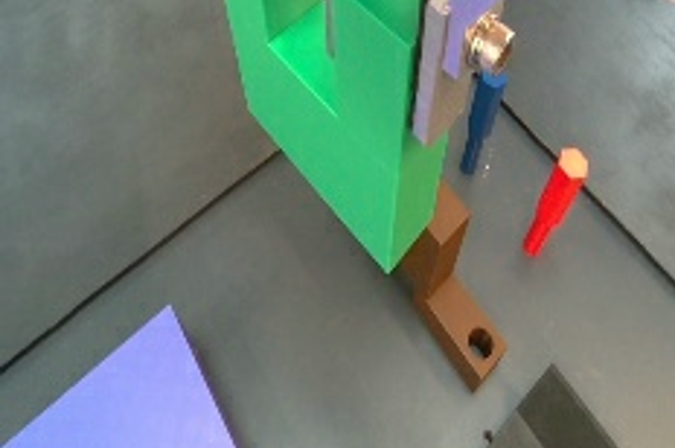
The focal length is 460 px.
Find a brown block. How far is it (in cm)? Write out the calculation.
Position in the image: (464, 333)
Edge pixels: (440, 345), (486, 315)
Size in the image = √((486 - 440)² + (345 - 315)²) = 55 px
True size ≈ 4.1 cm
Depth = focal length × true size / size in the image = 460 × 4.1 / 55 = 34.3 cm
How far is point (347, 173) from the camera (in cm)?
19.4
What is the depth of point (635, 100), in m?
0.415
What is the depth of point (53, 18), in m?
0.352
